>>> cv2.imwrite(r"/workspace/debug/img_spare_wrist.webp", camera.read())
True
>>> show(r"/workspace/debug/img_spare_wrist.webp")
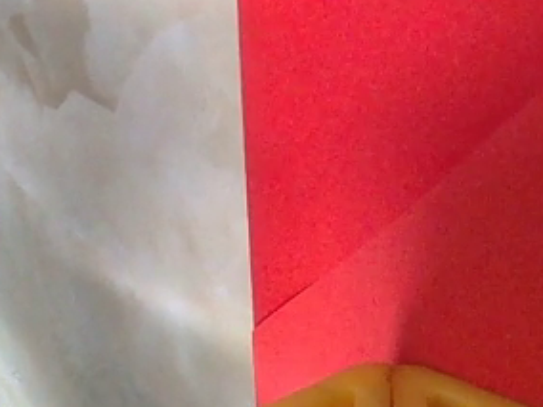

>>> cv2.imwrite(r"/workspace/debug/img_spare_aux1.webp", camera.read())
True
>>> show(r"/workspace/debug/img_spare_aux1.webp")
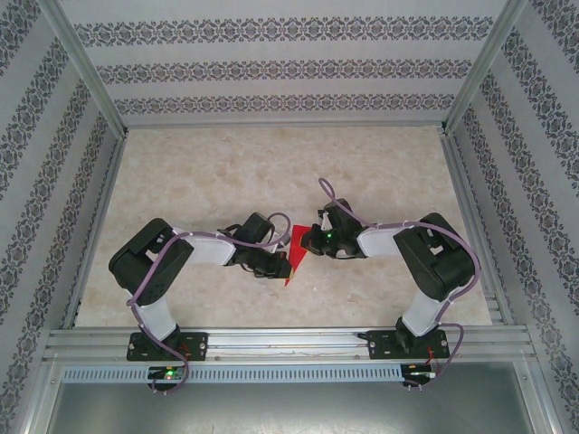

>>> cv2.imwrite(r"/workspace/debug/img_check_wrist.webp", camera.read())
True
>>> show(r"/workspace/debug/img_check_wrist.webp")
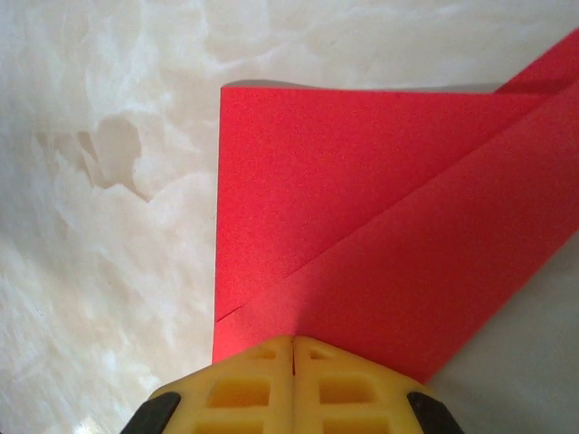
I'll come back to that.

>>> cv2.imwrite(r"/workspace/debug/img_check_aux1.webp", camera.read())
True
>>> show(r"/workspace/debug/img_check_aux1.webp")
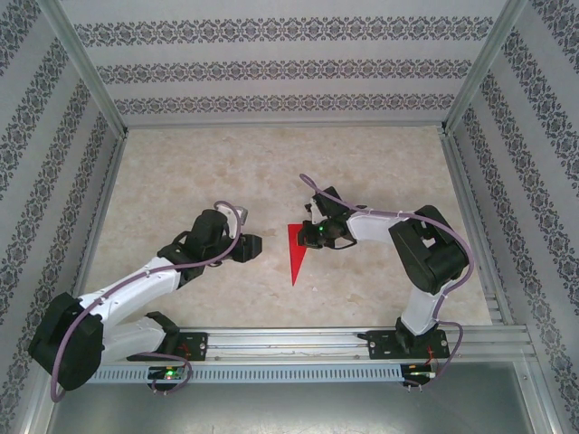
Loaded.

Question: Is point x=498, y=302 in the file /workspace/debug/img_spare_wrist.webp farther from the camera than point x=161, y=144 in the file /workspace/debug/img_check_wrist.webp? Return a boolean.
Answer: false

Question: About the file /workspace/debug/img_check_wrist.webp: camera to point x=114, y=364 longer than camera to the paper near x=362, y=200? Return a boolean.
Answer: true

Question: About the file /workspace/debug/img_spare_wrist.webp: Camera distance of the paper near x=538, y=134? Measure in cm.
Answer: about 6.7 cm

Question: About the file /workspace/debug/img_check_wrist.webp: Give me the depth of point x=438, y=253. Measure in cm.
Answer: about 6.8 cm

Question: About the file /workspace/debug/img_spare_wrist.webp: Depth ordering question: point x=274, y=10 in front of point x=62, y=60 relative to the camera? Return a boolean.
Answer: true

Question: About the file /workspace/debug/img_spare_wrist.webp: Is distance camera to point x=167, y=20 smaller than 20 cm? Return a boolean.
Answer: true

